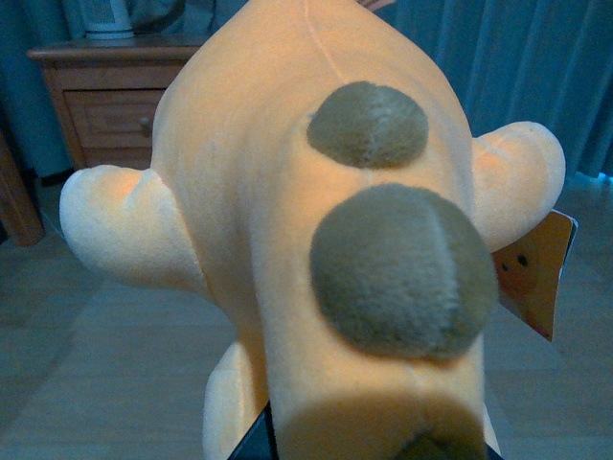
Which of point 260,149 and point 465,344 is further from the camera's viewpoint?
point 260,149

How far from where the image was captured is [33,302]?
35.28 inches

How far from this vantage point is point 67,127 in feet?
3.504

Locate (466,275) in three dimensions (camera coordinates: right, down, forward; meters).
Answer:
(0.022, 0.006, 0.053)

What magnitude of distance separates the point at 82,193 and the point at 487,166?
0.133 m

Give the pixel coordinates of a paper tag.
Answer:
[536, 278]

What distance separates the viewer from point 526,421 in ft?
2.083

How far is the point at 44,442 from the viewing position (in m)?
0.611

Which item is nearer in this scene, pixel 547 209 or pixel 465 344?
pixel 465 344

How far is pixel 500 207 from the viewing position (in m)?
0.131

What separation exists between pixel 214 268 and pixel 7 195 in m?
1.207

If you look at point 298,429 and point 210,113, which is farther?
point 210,113

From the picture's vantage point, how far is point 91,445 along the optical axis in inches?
23.87

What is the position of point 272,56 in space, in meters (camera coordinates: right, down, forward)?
(-0.010, -0.050, 0.106)

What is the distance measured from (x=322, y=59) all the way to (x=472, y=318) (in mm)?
76

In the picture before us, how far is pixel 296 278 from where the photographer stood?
0.062 metres

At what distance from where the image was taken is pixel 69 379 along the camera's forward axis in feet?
2.350

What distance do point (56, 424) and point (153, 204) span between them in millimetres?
723

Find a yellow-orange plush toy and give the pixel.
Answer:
(260, 192)
